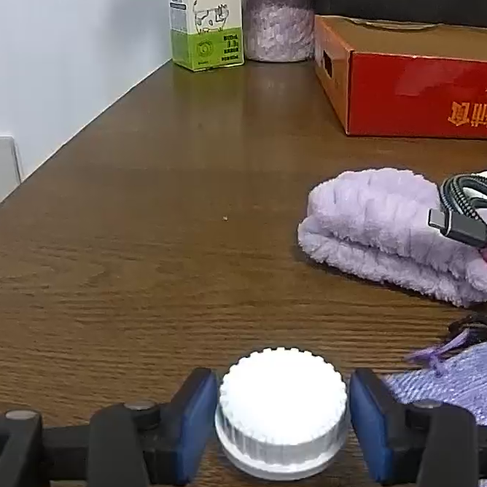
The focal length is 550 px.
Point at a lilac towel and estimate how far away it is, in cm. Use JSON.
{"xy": [366, 226], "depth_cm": 24.6}
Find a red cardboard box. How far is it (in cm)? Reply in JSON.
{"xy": [390, 78], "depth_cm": 41.0}
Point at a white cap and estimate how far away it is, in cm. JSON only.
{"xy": [281, 417], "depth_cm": 13.9}
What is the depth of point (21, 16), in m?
0.779
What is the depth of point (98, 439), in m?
0.086
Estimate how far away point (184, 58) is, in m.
0.642
